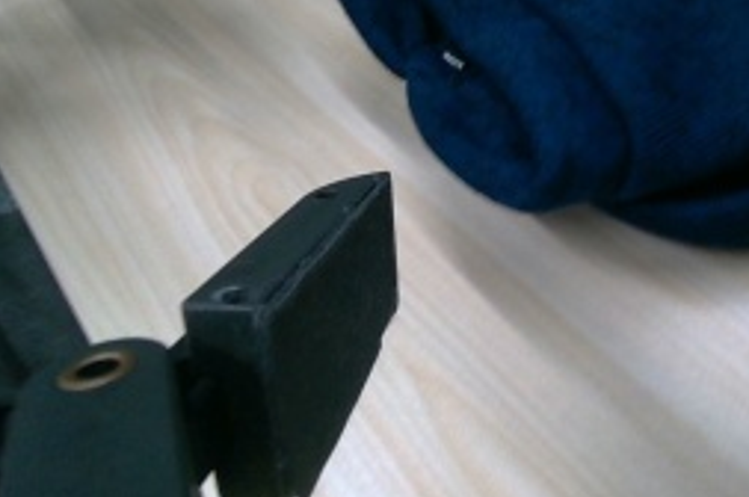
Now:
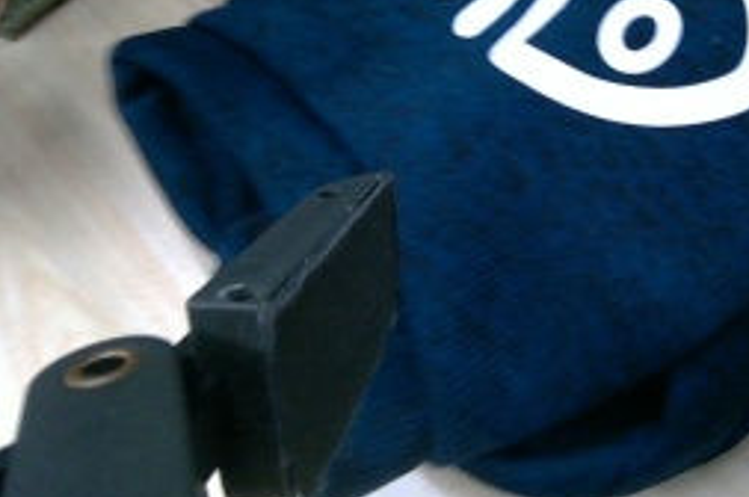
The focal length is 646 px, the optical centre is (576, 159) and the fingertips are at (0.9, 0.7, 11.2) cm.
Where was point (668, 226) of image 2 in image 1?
out of view
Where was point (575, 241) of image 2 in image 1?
[735, 35]
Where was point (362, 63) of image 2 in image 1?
out of view
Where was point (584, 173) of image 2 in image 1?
out of view
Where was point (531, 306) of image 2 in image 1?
[703, 77]
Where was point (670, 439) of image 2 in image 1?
out of view
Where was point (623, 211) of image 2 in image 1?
out of view
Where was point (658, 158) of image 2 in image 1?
out of view
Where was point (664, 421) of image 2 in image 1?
out of view
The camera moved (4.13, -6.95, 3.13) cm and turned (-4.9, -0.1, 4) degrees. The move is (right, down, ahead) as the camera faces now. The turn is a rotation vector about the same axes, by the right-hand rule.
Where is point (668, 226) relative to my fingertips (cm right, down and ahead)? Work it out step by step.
Match in image 1: out of view, so can't triangulate
Depth ~ 13.7 cm
Right of the camera = (x - centre x) * depth / focal length = (668 - 576) * 13.7 / 646 = 2.0 cm
Down from the camera = (y - centre y) * depth / focal length = (226 - 159) * 13.7 / 646 = 1.4 cm
From the fingertips = (right, down, depth) - fingertips = (2.0, 1.4, 13.7) - (0.9, 0.7, 11.2) = (1.1, 0.7, 2.5) cm
Between the fingers? no
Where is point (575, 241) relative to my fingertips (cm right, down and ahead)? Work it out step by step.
Match in image 1: (735, 35)
Lens distortion: small
With the camera's turn undone = (735, 35) rotated by (4.9, 0.1, -4) degrees = (728, -35)
Shift in y = -35 - 241 = -276 px
Pixels from centre = -35 - 159 = -194 px
Depth = (focal length * move down - pixels from centre * move ahead) / shift = (646 * (-6.95) - (-194) * 3.13) / (-276) = (-4489.7 - (-607.22)) / (-276) = -3882.48 / (-276) = 14.1 cm
Right of the camera = (x - centre x) * depth / focal length = (575 - 576) * 14.1 / 646 = 0.0 cm
Down from the camera = (y - centre y) * depth / focal length = (241 - 159) * 14.1 / 646 = 1.8 cm
From the fingertips = (right, down, depth) - fingertips = (0.0, 1.8, 14.1) - (0.9, 0.7, 11.2) = (-0.9, 1.1, 2.9) cm
Between the fingers? no
